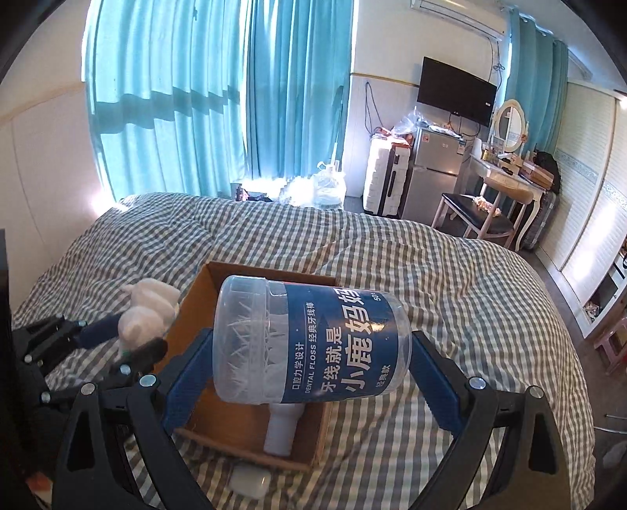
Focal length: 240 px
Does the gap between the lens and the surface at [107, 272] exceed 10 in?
Yes
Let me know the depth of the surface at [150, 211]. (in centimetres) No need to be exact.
55
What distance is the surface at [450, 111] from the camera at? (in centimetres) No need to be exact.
152
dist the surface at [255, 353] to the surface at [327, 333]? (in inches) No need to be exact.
1
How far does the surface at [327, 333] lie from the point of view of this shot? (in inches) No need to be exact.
4
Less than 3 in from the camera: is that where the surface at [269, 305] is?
No
